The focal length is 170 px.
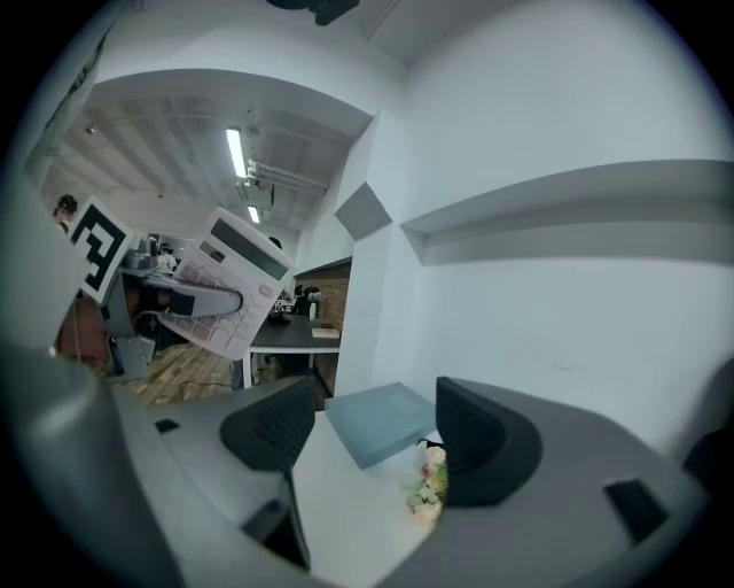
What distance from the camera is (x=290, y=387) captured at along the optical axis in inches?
2.86

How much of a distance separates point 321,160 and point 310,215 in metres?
1.562

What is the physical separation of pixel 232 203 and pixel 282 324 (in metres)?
4.422

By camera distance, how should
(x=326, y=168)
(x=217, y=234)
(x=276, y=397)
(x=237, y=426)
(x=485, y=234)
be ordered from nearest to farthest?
(x=237, y=426)
(x=276, y=397)
(x=217, y=234)
(x=485, y=234)
(x=326, y=168)

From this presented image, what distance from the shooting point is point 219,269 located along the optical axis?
160mm

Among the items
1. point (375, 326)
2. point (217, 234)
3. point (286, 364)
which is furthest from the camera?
point (286, 364)

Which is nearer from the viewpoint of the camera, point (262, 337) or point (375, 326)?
point (375, 326)

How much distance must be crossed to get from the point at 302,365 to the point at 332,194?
247.5 centimetres

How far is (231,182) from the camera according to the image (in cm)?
275.2

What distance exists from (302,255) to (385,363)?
3.661 meters

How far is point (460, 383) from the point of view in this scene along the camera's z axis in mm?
75

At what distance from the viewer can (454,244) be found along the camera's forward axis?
63.6cm

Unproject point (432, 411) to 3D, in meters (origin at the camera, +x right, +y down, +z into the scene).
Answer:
(0.195, 0.383, 0.470)

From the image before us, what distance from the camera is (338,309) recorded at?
5.615ft

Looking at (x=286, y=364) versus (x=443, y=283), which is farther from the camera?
(x=286, y=364)

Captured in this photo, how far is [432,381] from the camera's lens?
618 millimetres

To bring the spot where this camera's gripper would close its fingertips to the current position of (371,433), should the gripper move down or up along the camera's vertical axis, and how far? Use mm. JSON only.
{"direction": "down", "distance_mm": 300}

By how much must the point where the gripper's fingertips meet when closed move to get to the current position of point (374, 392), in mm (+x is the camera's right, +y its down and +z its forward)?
(15, 305, 460)

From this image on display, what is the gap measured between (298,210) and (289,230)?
1.186m

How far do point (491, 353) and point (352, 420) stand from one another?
454mm

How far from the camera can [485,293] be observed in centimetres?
50.7

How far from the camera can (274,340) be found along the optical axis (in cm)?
112.7

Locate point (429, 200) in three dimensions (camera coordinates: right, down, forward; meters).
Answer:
(0.207, -0.332, 0.564)

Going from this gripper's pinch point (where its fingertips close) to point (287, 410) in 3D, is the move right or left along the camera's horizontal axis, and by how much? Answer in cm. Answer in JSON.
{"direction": "left", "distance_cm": 3.1}

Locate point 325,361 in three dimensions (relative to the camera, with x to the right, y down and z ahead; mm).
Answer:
(-545, 802, 1882)

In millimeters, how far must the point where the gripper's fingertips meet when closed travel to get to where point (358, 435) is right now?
383

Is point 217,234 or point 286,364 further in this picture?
point 286,364
